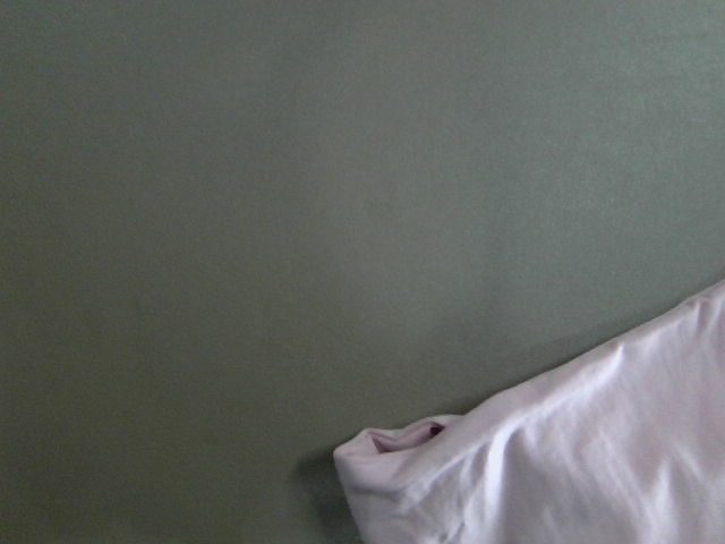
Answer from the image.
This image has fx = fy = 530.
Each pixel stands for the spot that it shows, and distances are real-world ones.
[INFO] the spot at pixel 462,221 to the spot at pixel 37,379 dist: 135 millimeters
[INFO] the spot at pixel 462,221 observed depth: 168 millimeters
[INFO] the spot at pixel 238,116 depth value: 165 millimeters
